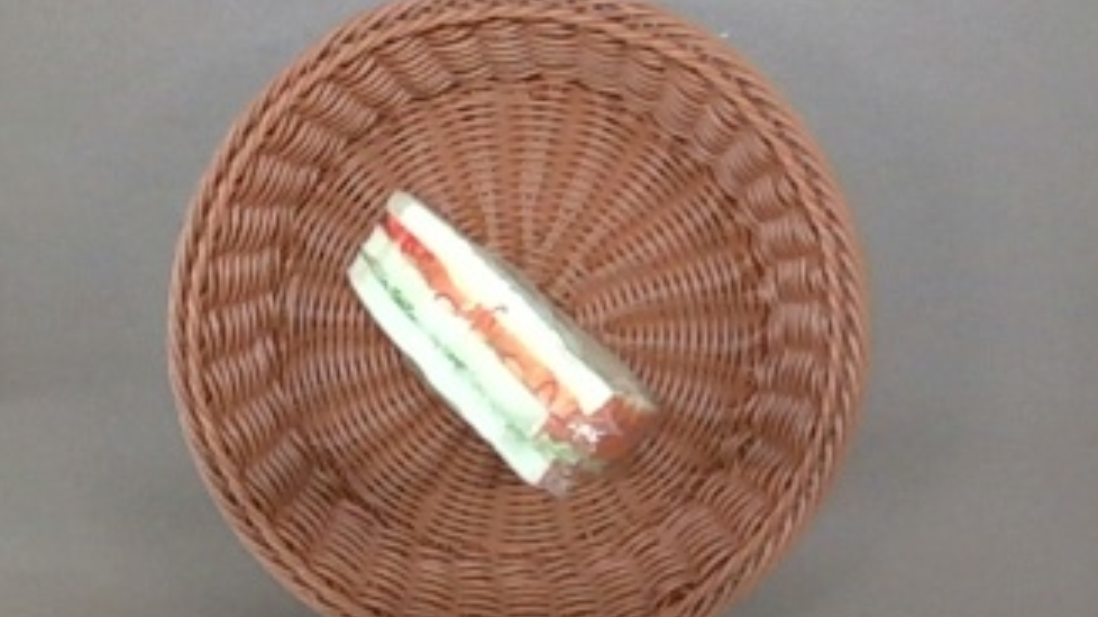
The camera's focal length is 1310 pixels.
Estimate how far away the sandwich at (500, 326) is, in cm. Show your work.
Actual size ≈ 5.3 cm
Endpoints: (439, 389), (536, 291)
Size in the image = √((536 - 439)² + (389 - 291)²) = 138 px
Distance = focal length × actual size / size in the image = 1310 × 5.3 / 138 = 50.3 cm
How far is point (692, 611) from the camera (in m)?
0.565
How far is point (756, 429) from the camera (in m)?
0.581
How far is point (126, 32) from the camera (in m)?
0.581
